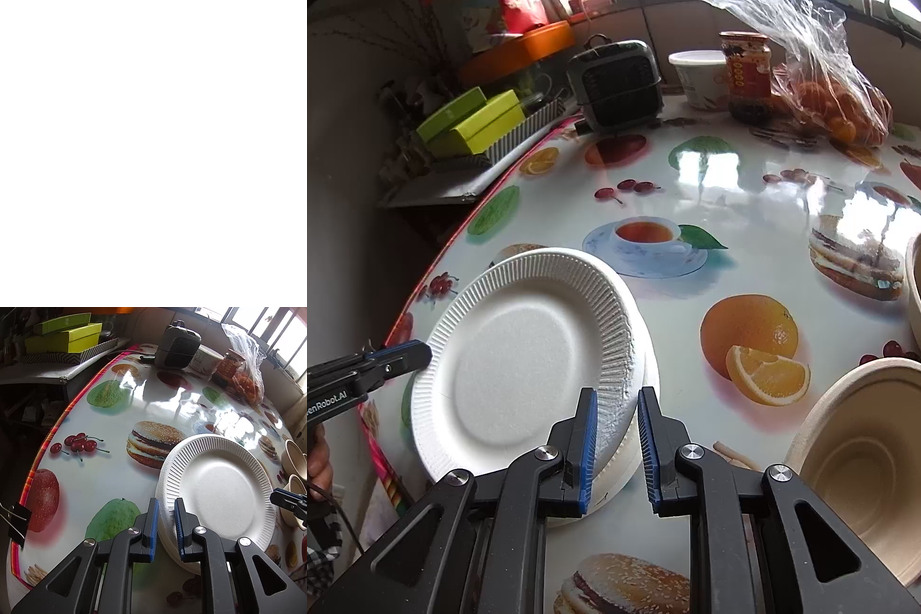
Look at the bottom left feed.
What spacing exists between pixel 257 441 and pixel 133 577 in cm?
37.5

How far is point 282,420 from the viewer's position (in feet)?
1.487

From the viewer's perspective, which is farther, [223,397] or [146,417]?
[223,397]

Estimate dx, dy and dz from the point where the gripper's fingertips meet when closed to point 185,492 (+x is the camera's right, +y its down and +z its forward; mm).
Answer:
(22, -8, 12)

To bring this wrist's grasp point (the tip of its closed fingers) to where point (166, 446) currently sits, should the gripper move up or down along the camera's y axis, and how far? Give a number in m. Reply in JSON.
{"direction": "up", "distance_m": 0.060}

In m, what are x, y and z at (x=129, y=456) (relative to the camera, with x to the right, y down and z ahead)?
(-0.032, -0.005, 0.188)

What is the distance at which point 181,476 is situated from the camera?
14.4cm

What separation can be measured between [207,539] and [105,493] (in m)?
0.124

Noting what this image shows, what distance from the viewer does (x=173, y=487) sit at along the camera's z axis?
135mm

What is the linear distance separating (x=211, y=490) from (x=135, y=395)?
0.694ft

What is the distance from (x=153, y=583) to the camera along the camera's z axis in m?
0.115

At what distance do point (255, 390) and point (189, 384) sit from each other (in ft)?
0.928

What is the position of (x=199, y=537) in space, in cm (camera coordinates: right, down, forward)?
(2.5, 4.3, 6.9)

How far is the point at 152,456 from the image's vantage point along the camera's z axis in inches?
7.76

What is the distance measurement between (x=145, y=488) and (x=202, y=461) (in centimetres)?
7.5

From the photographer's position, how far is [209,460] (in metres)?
0.167

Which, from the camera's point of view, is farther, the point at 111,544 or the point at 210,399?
the point at 210,399

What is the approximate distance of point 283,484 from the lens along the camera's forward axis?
0.815 ft

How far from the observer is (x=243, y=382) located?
0.385 metres

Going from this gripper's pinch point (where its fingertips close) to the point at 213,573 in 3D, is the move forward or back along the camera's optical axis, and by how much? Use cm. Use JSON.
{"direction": "back", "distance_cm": 8.7}

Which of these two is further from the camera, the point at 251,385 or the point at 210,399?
the point at 251,385

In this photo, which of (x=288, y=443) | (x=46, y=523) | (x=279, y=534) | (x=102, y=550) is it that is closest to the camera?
(x=102, y=550)

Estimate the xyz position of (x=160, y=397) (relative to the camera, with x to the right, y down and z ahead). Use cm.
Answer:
(1.3, -12.5, 26.9)

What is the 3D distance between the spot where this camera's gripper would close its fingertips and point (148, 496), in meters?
0.043

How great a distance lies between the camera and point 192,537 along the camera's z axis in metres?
0.073

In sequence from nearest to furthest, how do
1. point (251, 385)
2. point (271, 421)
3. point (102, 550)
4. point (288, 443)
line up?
point (102, 550)
point (288, 443)
point (251, 385)
point (271, 421)
